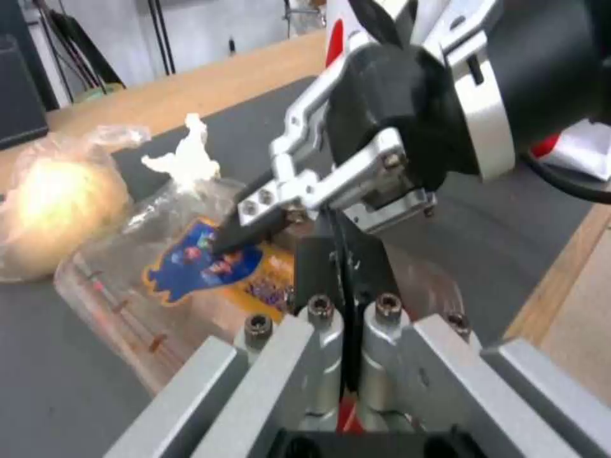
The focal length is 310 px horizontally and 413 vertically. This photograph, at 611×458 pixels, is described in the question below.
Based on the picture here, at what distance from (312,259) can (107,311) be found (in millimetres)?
140

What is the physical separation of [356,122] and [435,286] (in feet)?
0.352

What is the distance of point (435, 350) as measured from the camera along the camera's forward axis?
0.075 meters

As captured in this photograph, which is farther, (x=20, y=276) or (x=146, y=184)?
(x=146, y=184)

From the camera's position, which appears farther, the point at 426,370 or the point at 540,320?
the point at 540,320

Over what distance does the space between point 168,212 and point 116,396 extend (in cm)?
11.2

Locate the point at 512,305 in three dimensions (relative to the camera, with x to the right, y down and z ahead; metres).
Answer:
(0.119, 0.032, 0.174)

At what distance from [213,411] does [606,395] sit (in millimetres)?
1269

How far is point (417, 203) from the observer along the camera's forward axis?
158 millimetres

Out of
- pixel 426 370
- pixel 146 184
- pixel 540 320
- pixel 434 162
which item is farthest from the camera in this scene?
pixel 146 184

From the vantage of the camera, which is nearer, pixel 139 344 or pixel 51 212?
pixel 139 344

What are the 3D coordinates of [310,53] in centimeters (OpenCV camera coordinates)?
(1.4, -27.5, 64.0)

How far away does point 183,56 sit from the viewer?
8.797 ft

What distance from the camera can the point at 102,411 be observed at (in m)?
0.155

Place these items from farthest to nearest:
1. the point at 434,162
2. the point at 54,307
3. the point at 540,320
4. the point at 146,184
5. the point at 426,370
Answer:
1. the point at 146,184
2. the point at 54,307
3. the point at 540,320
4. the point at 434,162
5. the point at 426,370

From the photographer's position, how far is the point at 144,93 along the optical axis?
530mm

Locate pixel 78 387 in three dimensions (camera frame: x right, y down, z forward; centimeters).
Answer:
(-12.2, 6.4, 16.5)

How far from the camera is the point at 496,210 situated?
0.763 ft

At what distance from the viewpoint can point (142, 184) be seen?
30.9cm

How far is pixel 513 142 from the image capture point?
111 mm

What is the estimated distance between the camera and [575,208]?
22.4 cm

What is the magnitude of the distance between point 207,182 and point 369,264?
0.198 meters

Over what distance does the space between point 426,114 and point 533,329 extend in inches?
4.61
